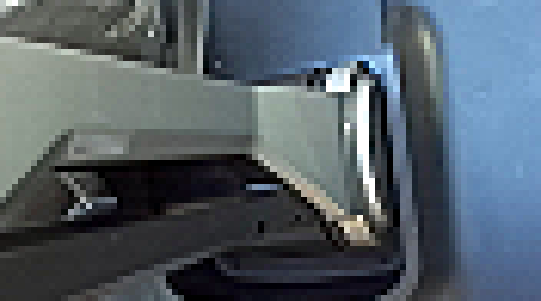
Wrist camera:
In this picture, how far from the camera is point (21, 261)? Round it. Roughly 6 inches.
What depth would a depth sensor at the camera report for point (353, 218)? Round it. Roughly 13 inches.
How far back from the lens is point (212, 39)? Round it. Roughly 20 inches.
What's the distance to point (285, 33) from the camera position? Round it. Roughly 19 inches.
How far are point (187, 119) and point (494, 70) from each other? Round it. Roughly 10 inches.
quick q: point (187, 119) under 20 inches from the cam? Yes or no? Yes.
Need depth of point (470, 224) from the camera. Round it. Roughly 14 inches.
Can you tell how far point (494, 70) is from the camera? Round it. Roughly 15 inches.
